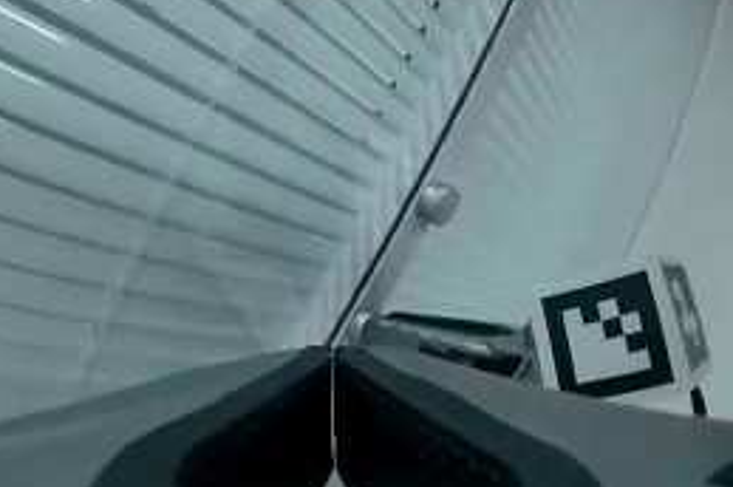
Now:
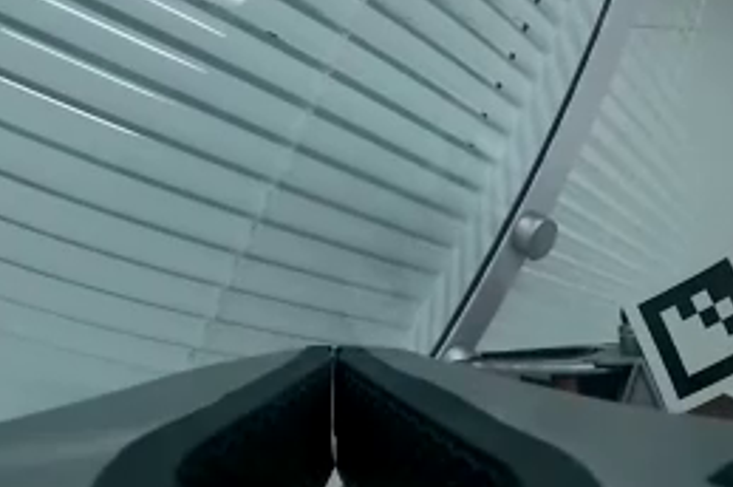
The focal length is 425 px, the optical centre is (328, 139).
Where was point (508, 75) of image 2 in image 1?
[403, 75]
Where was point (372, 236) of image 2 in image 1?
[269, 232]
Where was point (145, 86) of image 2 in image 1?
[33, 74]
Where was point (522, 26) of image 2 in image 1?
[419, 29]
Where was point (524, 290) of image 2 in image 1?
[412, 281]
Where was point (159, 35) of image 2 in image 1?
[52, 17]
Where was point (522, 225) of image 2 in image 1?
[411, 218]
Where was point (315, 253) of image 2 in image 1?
[212, 251]
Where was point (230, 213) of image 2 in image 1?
[124, 213]
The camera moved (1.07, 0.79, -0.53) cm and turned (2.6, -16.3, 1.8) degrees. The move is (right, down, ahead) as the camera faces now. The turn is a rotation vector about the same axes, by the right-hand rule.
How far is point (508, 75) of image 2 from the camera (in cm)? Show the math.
Match in image 1: (403, 75)
Lens distortion: too large to triangulate
Estimated depth ≈ 26.1 cm
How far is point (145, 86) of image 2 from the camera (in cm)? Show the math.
Match in image 1: (33, 74)
Lens distortion: too large to triangulate
Estimated depth ≈ 17.6 cm
